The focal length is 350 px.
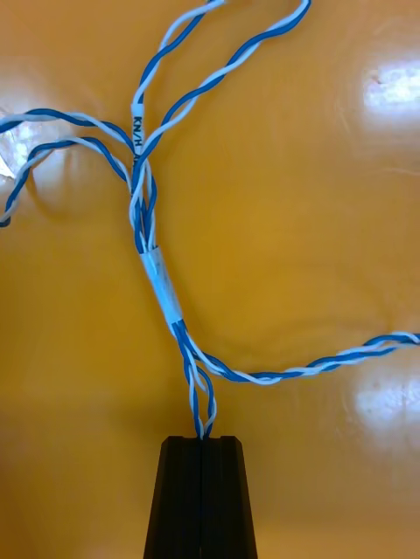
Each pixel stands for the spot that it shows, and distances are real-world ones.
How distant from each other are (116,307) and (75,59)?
6.3cm

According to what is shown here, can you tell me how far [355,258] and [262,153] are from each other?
0.039 metres

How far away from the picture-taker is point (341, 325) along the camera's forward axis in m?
0.102

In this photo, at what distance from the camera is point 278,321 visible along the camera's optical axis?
10.2 cm

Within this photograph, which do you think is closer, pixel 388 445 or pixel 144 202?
pixel 144 202

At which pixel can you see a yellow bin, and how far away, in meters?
(307, 174), 0.088 meters

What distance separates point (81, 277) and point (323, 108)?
0.252 feet

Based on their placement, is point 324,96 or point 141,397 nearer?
point 324,96

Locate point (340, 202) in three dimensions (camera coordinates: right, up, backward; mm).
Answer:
(36, 20, -90)

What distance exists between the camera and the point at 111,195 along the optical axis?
90mm

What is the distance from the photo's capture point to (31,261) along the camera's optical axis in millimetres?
96

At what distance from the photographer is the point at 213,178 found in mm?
89

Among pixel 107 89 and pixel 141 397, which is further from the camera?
pixel 141 397

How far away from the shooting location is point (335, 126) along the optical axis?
0.277ft

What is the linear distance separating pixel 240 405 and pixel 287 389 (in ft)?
0.052

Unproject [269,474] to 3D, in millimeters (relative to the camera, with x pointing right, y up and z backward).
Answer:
(23, -68, -119)

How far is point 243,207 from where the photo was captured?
9.1cm

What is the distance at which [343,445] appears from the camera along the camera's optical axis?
11.5cm
